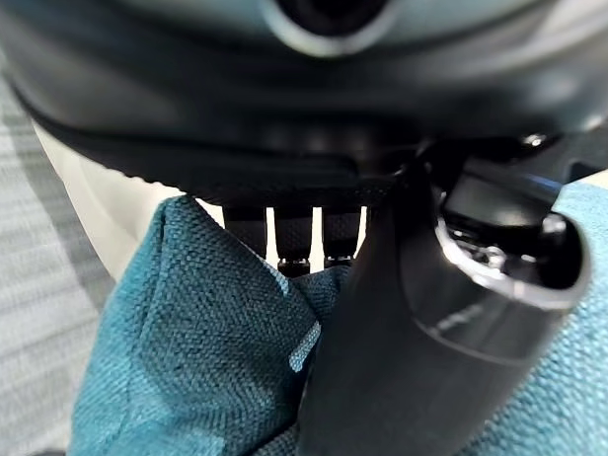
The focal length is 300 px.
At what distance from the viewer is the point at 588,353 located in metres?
0.064

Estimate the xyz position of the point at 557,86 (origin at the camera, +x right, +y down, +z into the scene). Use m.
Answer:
(0.042, -0.023, 0.049)

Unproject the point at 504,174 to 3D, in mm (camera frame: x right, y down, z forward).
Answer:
(37, -10, 55)

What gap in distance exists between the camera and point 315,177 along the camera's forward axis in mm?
72

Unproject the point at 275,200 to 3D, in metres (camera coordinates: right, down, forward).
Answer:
(-0.008, -0.008, 0.087)

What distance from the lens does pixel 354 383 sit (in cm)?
6.5

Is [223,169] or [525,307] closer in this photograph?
[525,307]

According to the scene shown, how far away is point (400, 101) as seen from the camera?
0.170ft

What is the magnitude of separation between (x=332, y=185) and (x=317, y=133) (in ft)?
0.069

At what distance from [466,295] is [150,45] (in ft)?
0.209

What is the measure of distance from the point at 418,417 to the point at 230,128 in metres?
0.069

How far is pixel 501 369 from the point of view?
0.171 feet

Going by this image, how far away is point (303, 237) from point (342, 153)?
7.7cm

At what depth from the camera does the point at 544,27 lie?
4.4 centimetres

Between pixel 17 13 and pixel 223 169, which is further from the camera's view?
pixel 223 169

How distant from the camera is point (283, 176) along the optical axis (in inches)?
2.87

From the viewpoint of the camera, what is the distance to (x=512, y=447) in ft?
0.205

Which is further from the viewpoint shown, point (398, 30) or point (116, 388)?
point (116, 388)

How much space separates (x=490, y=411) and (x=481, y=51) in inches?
2.59

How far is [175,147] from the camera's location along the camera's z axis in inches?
2.49
